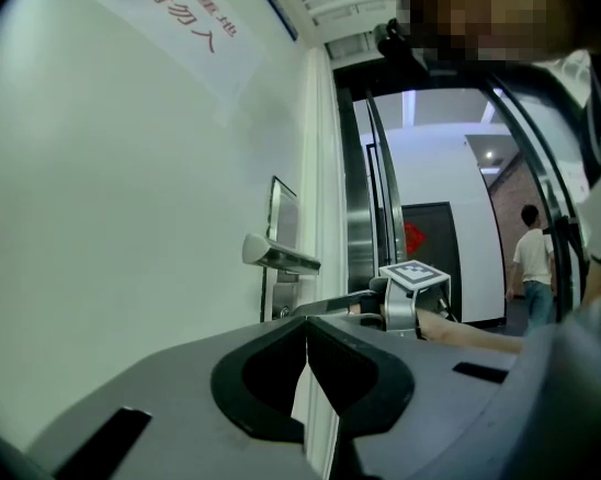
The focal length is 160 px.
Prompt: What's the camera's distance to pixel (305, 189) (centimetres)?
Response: 32

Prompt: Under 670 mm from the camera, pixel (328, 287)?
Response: yes

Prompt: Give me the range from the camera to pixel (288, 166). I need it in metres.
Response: 0.29

